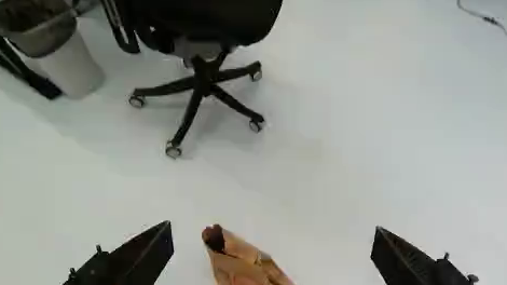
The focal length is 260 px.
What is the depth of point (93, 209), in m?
1.02
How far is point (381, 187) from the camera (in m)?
1.07
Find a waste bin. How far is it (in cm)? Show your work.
Position in the image: (57, 50)
Edge pixels: (32, 57), (74, 17)
Span in the image = √((74 − 32)² + (57 − 17)²) = 58 px
True span ≈ 24.1 cm
Depth = focal length × true span ÷ span in the image = 260 × 24.1 ÷ 58 = 108.0 cm
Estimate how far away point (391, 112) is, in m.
1.28
